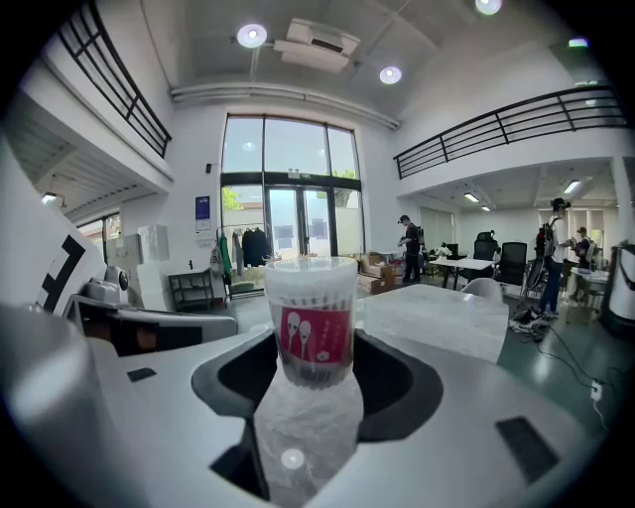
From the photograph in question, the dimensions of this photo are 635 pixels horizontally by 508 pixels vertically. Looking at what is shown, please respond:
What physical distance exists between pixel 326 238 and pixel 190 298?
125.23 inches

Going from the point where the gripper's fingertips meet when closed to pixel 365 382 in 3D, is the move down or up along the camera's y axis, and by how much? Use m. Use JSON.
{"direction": "down", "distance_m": 0.023}

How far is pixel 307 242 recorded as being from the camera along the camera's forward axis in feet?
11.135

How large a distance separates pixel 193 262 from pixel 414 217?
19.346 ft

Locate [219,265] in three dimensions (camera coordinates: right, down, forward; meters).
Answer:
(-1.723, 0.130, 2.399)

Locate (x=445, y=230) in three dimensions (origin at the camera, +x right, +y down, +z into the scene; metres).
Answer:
(5.377, -1.141, 5.047)

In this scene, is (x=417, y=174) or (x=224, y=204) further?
(x=417, y=174)

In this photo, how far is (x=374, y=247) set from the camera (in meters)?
3.721

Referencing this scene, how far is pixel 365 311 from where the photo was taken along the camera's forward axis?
2.219 ft

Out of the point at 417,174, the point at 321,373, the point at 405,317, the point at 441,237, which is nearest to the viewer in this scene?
the point at 321,373

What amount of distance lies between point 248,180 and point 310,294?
351.0 cm

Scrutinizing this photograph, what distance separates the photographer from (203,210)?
2.363m

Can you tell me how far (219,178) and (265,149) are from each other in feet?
3.999

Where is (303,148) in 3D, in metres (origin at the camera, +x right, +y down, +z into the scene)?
(-0.331, -2.692, 3.186)

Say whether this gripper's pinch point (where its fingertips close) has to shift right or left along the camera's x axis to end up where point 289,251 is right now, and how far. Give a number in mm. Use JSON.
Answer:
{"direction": "left", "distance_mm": 603}

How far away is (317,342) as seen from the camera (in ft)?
0.231

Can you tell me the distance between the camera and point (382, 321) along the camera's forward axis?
22.07 inches

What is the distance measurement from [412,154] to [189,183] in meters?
5.484

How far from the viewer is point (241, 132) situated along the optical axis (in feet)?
8.638

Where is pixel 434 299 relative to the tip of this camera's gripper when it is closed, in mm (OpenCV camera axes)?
(649, 172, 575)

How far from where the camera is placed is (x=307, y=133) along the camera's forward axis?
3.190m

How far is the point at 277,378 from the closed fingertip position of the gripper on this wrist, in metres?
0.356

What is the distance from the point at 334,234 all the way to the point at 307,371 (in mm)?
3614

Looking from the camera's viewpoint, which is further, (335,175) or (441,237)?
(441,237)

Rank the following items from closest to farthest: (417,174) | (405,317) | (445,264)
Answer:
(405,317), (445,264), (417,174)

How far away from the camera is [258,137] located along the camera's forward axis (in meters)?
2.781
